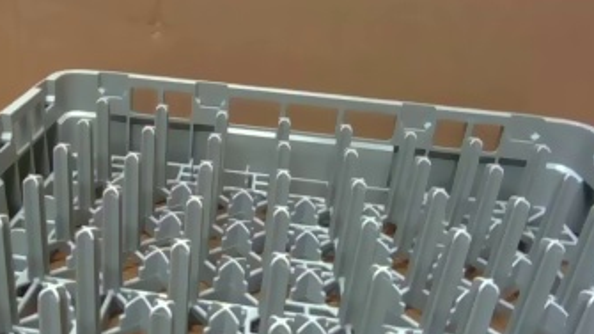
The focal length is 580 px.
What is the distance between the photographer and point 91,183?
44.9cm

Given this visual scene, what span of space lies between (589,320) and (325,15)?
1.140 feet

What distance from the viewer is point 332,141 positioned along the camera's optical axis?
19.84 inches

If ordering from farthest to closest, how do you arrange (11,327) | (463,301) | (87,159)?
(87,159), (463,301), (11,327)

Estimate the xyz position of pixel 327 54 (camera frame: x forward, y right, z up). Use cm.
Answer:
(58.0, 2.7, 11.0)

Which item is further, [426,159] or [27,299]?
[426,159]

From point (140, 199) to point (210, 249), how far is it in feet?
0.23

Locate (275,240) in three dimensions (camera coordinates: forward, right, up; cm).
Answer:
(41.0, -1.6, -5.2)

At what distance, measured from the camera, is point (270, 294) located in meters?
0.36

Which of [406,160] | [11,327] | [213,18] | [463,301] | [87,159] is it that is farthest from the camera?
[213,18]

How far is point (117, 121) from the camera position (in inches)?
19.38

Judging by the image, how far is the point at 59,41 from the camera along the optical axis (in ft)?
1.87

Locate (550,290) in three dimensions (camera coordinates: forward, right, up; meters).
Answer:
(0.378, 0.149, -0.074)

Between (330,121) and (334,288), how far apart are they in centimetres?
18.1

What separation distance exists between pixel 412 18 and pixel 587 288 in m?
0.30

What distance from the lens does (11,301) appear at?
1.039 feet

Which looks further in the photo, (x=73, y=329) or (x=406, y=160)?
(x=406, y=160)

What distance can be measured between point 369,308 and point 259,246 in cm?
13.5

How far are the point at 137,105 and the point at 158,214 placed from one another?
0.12 meters

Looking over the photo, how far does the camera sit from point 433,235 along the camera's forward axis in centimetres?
42.3

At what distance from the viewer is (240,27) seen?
56.9cm

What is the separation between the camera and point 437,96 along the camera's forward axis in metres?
0.60

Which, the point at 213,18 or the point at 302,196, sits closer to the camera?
the point at 302,196
